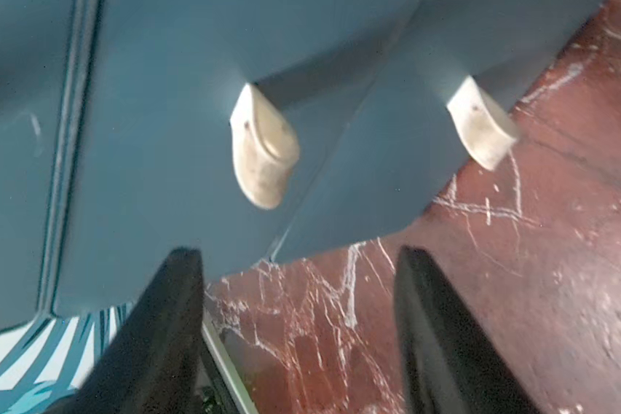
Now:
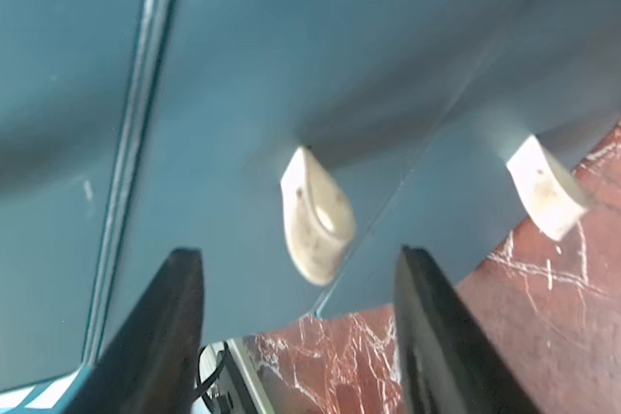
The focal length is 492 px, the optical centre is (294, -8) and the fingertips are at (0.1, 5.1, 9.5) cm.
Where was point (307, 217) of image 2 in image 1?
[254, 146]
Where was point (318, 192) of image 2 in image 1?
[265, 124]
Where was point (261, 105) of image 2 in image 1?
[209, 42]
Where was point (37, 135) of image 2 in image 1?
out of view
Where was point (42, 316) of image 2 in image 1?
out of view
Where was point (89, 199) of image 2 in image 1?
[37, 135]
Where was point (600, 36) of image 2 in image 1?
out of view
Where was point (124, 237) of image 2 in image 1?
[75, 178]
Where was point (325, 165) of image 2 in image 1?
[273, 102]
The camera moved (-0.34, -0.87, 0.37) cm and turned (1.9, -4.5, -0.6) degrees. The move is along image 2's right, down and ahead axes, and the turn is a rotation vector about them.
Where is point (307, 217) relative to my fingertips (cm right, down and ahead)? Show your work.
In image 1: (254, 146)
Lens distortion: small, but non-square pixels can throw off triangulation
Depth ≈ 10.0 cm
Right of the camera ≈ 0.3 cm
Down from the camera ≈ 4.3 cm
From the fingertips = (right, down, depth) − fingertips = (0.3, 4.3, 10.0) − (0.1, 5.1, 9.5) = (0.2, -0.8, 0.5) cm
If I closed now, would that point be between the fingertips? maybe
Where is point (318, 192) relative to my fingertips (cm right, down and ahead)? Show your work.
In image 1: (265, 124)
Lens distortion: small, but non-square pixels can throw off triangulation
Depth ≈ 10.2 cm
Right of the camera ≈ 0.5 cm
Down from the camera ≈ 3.9 cm
From the fingertips = (right, down, depth) − fingertips = (0.5, 3.9, 10.2) − (0.1, 5.1, 9.5) = (0.4, -1.2, 0.7) cm
If I closed now, would that point be between the fingertips? maybe
